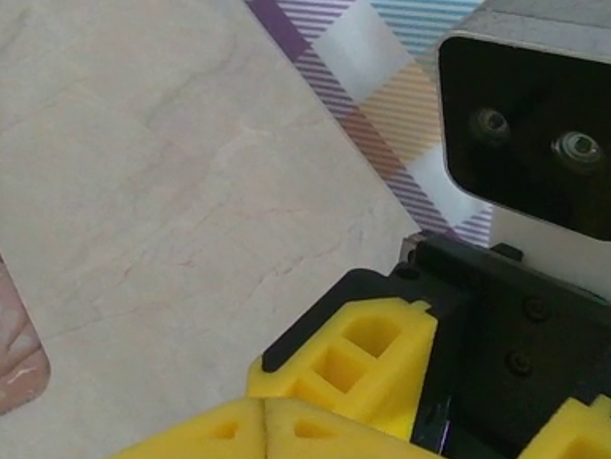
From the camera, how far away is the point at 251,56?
2.004ft

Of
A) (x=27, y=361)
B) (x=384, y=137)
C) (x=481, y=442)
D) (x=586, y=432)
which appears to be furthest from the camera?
(x=384, y=137)

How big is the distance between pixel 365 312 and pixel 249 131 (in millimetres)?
436

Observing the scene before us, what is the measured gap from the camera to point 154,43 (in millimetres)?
533

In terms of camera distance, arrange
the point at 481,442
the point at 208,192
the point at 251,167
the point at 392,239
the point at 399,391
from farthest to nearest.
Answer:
the point at 392,239
the point at 251,167
the point at 208,192
the point at 481,442
the point at 399,391

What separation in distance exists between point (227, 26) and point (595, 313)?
53.6 cm

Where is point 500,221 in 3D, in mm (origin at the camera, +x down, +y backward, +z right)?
(-2, -166, 51)

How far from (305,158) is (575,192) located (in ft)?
1.541

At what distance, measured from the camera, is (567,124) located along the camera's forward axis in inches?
4.75

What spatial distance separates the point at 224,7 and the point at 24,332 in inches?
17.29

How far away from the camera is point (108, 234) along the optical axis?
424 mm

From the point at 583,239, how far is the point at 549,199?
0.077ft

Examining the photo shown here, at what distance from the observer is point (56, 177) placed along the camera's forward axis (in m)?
0.417

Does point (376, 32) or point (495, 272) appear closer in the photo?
point (495, 272)

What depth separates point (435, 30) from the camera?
63.3 centimetres

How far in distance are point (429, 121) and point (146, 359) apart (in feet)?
1.365

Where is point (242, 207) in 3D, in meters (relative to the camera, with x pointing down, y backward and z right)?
(-0.019, -0.513, -0.053)

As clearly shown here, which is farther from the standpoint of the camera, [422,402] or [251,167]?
[251,167]

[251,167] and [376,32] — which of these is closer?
[251,167]

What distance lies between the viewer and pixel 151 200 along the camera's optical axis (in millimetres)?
459

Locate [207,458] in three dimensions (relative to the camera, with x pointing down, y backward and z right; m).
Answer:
(0.026, -0.072, -0.011)

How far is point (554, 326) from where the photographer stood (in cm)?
14.3

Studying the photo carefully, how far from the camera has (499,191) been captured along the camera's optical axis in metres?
0.145
